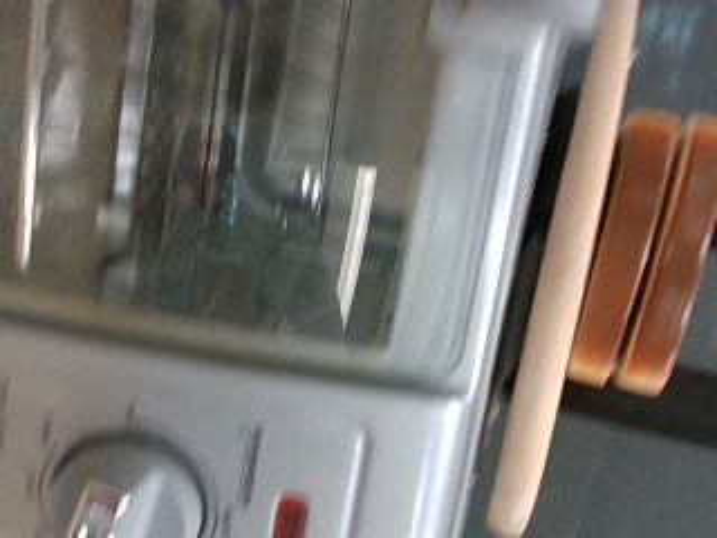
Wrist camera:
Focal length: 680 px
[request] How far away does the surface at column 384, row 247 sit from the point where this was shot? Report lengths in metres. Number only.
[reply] 0.162
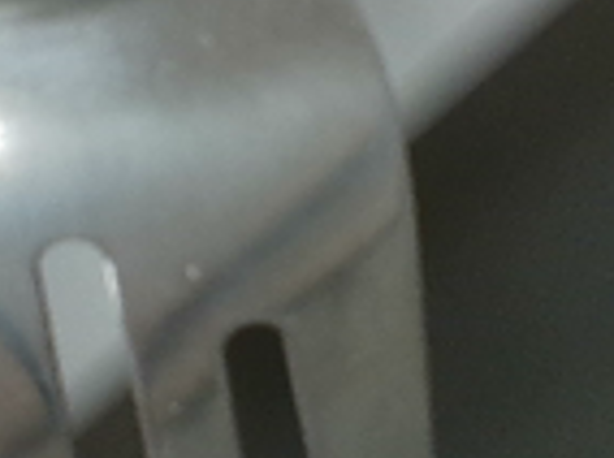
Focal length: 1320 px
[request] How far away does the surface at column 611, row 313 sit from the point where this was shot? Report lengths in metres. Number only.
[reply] 0.392
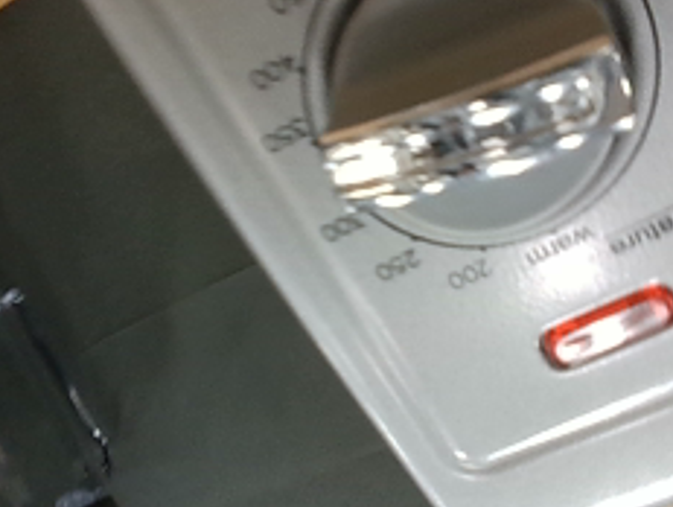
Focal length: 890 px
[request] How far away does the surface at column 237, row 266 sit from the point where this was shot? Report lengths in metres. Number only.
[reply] 0.506
